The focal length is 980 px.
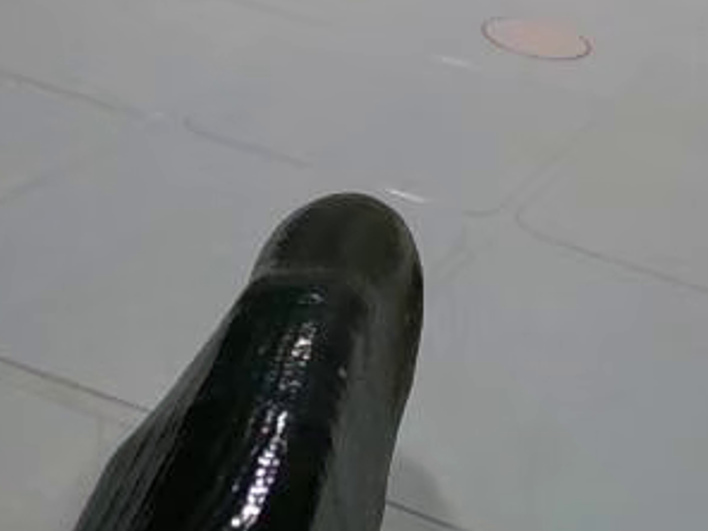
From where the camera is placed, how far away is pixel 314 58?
36.9 cm

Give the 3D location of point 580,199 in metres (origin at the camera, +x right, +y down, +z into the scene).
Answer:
(0.072, -0.021, 0.300)

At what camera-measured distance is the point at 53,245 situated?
0.819 ft

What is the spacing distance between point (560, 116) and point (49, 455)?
227mm

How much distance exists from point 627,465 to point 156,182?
15.1 centimetres

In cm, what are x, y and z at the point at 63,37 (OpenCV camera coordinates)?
(-10.1, -8.1, 35.5)

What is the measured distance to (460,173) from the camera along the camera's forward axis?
0.999ft

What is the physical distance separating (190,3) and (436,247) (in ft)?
0.624

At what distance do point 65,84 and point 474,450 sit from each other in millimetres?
193

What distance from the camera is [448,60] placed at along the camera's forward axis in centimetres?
38.5

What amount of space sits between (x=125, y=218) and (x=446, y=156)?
104mm

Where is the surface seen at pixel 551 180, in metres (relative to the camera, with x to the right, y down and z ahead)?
(0.064, -0.027, 0.307)

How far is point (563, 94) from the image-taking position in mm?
372

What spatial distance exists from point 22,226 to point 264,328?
197 mm

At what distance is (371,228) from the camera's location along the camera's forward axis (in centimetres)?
9.7

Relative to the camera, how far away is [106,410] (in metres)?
0.204

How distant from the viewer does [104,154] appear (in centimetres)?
28.9

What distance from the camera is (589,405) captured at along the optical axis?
218 millimetres
